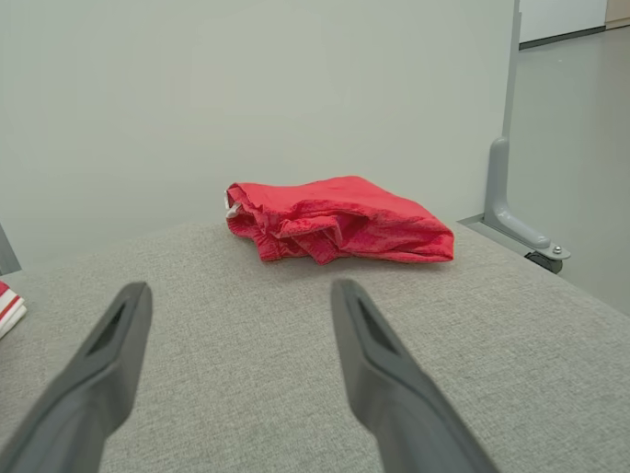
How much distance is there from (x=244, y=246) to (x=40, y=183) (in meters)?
0.45

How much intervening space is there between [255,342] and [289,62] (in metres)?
0.59

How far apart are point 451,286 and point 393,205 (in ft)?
0.25

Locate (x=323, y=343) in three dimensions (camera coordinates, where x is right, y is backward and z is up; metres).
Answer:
(0.005, -0.296, -0.069)

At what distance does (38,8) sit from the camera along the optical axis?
0.58 meters

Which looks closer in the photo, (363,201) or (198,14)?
(363,201)

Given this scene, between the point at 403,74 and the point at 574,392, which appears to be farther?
the point at 403,74

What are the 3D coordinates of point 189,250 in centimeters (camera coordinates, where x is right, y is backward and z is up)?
(-12.0, -42.7, -1.4)

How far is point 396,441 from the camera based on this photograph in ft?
0.24

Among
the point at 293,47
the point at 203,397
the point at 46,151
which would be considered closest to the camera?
the point at 203,397

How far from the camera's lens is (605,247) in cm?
111.1

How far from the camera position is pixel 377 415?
8.3 centimetres

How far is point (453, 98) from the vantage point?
0.93 meters

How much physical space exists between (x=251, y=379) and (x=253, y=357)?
1.8 centimetres

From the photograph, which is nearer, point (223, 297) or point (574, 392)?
point (574, 392)

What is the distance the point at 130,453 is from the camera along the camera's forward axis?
0.22m

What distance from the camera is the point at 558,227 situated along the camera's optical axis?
47.19 inches

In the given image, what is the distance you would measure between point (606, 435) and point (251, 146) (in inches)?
26.00

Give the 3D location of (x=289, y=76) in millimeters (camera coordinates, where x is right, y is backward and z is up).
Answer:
(-45, -777, 267)

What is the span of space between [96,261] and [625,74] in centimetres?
252.0

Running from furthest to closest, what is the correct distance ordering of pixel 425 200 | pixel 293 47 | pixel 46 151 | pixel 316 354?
pixel 425 200 > pixel 293 47 > pixel 46 151 > pixel 316 354

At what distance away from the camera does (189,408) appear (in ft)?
0.82

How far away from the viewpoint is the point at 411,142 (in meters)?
0.93
